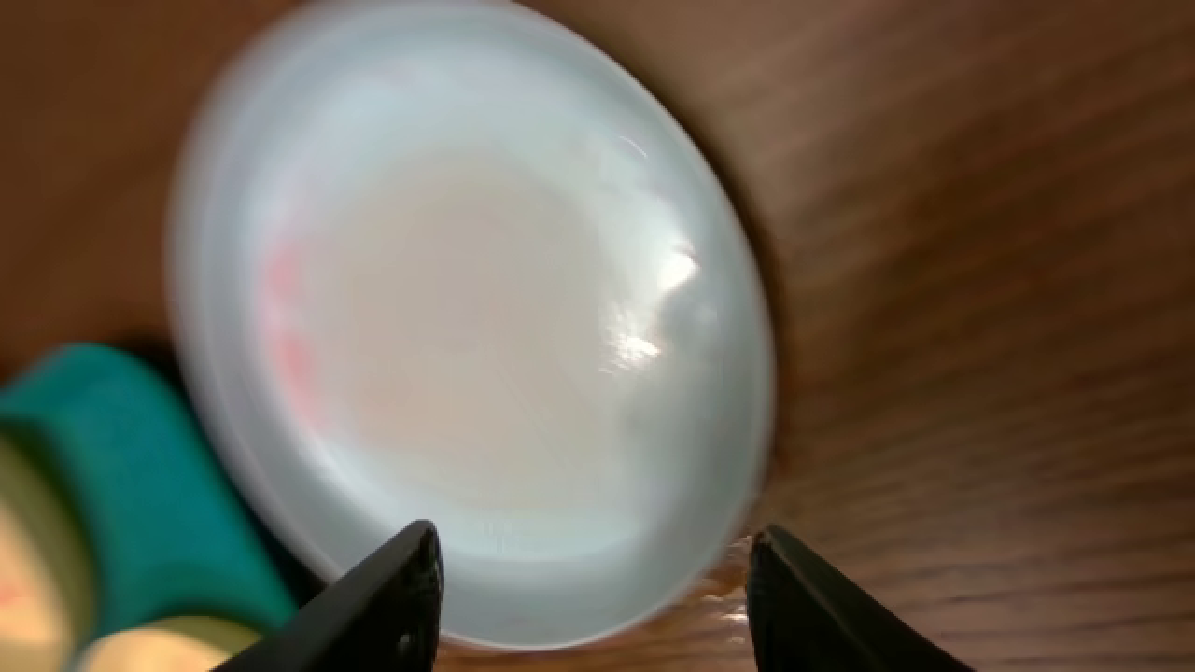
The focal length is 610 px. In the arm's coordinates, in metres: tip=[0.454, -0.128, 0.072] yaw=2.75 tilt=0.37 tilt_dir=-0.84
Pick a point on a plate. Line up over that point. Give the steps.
Plate: pixel (475, 335)
Where the gripper would land: (687, 391)
Offset right in the picture: about -0.062 m
Offset up in the picture: about 0.011 m
Picture right, in the arm's axes = (cos(yaw), sin(yaw)) = (cos(2.75), sin(2.75)) = (-0.924, 0.382)
Picture up, in the arm's axes = (-sin(yaw), cos(yaw)) = (-0.382, -0.924)
Move = offset right * picture right + offset up * picture up = -0.062 * (-0.924, 0.382) + 0.011 * (-0.382, -0.924) = (0.053, -0.034) m
Goal = tip + move = (0.454, -0.128) + (0.053, -0.034) = (0.507, -0.162) m
Length of the move = sqrt(0.053^2 + (-0.034)^2) = 0.063 m
Lined up to begin with (within 0.02 m)? 0.063 >= 0.02, so no
